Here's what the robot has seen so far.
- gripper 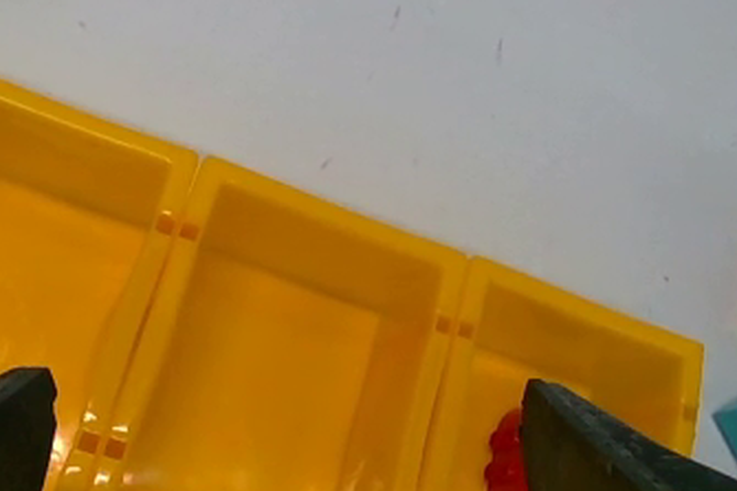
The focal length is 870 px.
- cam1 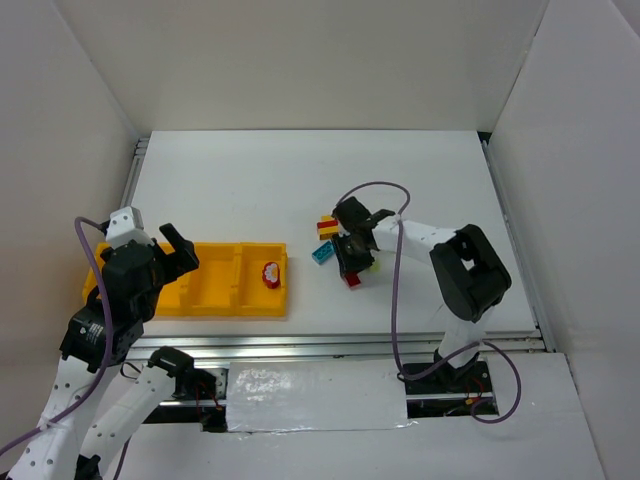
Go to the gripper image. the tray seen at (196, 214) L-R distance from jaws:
4.2 cm left
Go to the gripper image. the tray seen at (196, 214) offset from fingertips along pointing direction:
15.8 cm
